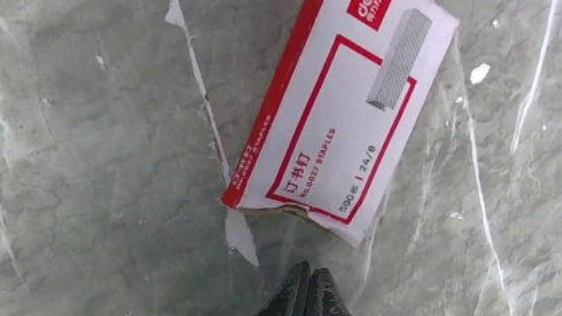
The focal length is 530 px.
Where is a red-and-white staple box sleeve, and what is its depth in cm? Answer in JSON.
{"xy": [368, 43], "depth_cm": 12.7}
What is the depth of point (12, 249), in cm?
11.4
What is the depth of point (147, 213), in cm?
12.6
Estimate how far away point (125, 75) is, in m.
0.11
